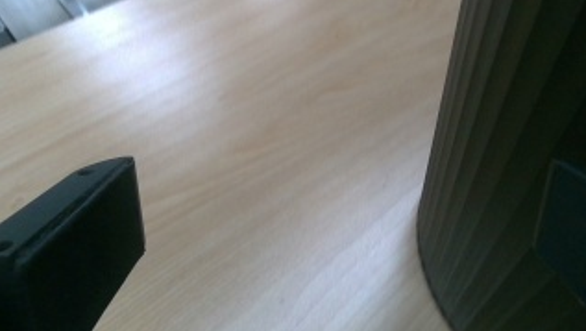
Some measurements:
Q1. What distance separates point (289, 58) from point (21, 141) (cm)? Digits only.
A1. 22.2

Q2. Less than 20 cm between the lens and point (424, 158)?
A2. no

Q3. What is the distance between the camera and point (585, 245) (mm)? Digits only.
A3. 74

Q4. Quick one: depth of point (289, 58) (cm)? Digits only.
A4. 34.6

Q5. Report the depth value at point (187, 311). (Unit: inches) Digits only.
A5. 8.6

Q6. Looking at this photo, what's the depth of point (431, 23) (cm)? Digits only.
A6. 36.6

